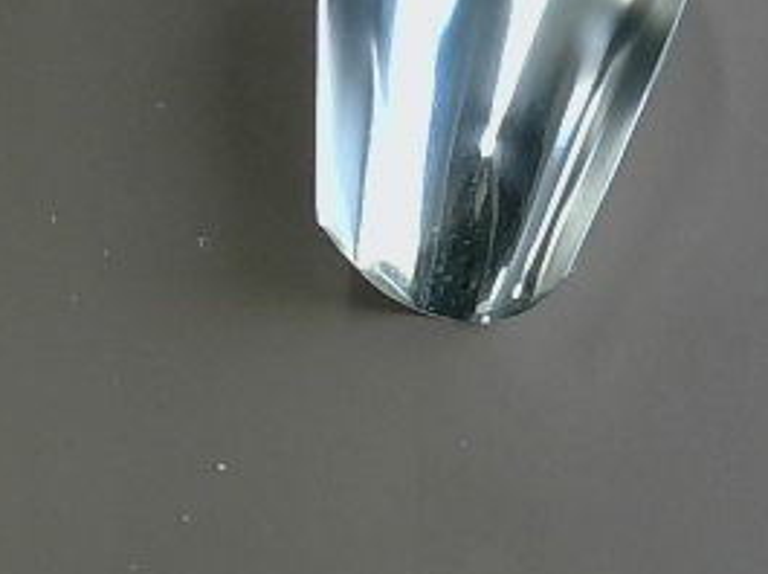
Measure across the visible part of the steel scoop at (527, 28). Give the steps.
Actual span ≈ 9.0 cm
Edges: (319, 17), (669, 36)
Span in the image = √((669 - 319)² + (36 - 17)²) = 351 px
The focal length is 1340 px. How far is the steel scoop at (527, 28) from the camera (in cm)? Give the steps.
Distance = focal length × actual span / span in the image = 1340 × 9.0 / 351 = 34.4 cm
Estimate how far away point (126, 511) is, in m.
0.36
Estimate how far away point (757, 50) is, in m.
0.37
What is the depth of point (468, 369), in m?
0.36
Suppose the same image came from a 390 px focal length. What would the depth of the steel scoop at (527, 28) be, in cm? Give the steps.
Distance = focal length × actual span / span in the image = 390 × 9.0 / 351 = 10.0 cm
